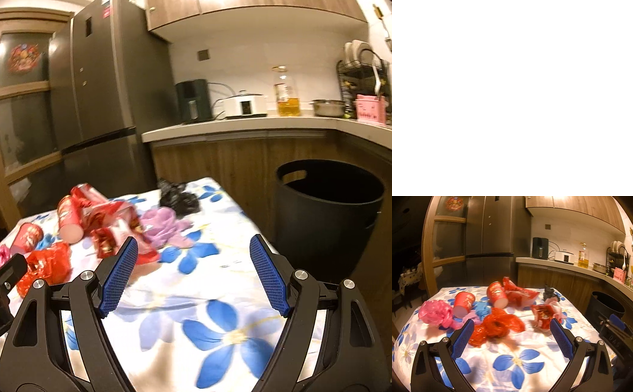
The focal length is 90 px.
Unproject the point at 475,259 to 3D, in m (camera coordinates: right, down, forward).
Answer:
(-0.455, -0.441, 1.036)

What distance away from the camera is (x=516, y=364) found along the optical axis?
0.147 meters

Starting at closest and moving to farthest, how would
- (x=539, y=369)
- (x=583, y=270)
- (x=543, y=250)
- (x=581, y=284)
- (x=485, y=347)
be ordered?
(x=539, y=369) → (x=485, y=347) → (x=583, y=270) → (x=581, y=284) → (x=543, y=250)

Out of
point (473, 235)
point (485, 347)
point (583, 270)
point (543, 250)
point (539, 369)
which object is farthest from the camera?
point (543, 250)

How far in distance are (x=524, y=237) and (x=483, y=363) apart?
1248mm

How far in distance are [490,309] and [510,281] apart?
15.8 cm

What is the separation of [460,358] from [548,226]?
1.648m

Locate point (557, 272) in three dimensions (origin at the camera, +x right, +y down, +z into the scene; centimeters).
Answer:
(44.9, -21.6, 81.5)

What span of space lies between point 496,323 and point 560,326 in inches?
5.03

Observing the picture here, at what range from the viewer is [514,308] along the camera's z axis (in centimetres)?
33.0

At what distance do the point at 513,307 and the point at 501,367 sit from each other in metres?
0.218

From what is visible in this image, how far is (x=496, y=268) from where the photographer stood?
37.38 inches

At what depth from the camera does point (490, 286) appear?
343mm

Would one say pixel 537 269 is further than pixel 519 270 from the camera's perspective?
No

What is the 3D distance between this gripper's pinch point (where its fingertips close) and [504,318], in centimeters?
5.6

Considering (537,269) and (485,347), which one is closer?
(485,347)

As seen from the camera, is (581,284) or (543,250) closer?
(581,284)

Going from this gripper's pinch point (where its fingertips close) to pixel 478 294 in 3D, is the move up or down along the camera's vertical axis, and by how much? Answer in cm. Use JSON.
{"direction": "up", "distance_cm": 3.7}

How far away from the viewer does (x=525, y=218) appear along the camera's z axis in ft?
3.046

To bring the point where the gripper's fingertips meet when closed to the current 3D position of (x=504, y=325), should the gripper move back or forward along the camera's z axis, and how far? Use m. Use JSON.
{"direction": "forward", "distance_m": 0.048}

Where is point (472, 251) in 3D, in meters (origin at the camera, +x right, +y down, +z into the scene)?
(-0.510, -0.555, 1.019)

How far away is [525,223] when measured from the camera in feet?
3.139

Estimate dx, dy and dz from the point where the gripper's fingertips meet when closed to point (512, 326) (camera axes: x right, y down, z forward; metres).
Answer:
(0.003, 0.027, 0.039)

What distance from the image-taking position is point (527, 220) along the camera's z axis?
3.298 feet

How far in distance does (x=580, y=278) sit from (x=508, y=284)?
2.636 feet

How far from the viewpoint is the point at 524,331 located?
23.1cm

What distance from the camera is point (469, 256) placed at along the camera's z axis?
108.0cm
